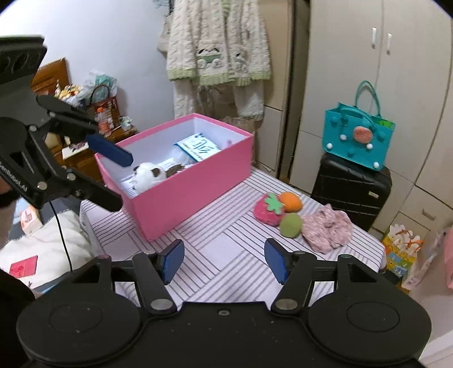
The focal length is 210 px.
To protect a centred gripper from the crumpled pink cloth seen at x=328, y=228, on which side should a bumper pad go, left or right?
Right.
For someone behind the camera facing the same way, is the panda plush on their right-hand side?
No.
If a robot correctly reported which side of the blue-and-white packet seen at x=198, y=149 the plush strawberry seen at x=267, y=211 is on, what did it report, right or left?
Right.
